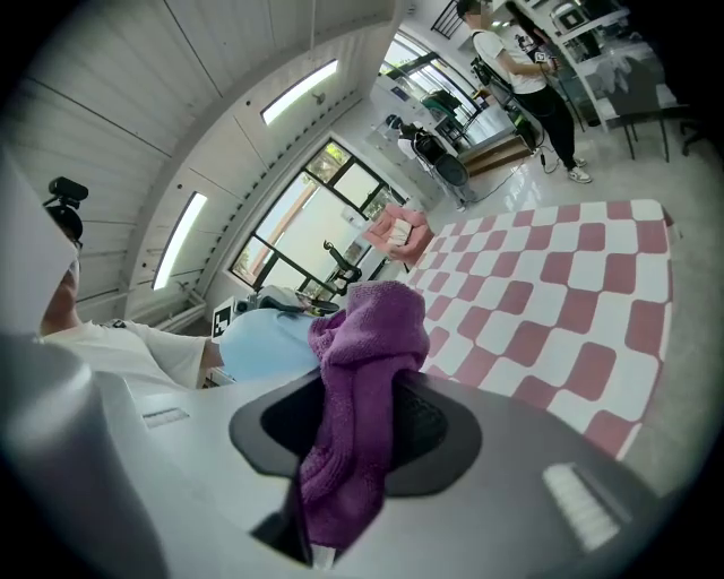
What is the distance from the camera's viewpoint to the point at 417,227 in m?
2.008

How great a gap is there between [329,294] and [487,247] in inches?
141.42

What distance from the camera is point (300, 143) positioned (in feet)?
9.095

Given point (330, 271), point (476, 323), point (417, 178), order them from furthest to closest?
point (330, 271) > point (417, 178) > point (476, 323)

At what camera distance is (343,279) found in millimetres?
3017

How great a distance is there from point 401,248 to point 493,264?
171.2 centimetres

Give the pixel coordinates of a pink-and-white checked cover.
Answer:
[544, 294]

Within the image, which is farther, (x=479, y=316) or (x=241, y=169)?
(x=241, y=169)

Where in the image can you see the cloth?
[360,412]

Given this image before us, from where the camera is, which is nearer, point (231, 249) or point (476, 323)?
point (476, 323)

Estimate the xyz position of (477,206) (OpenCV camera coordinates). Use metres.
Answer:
(1.685, -1.086, 1.971)

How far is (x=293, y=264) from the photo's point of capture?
11.850 feet

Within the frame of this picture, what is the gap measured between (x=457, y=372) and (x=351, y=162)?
13.875 ft

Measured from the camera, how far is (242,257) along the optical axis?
3.376m

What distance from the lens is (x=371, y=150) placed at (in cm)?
310.6

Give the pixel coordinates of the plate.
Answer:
[270, 343]

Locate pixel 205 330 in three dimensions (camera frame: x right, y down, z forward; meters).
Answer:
(-3.174, 0.975, 2.836)

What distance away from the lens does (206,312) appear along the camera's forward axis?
317.0cm

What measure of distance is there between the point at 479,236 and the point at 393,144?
337.7 cm

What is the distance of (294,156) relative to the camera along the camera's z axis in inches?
110.92
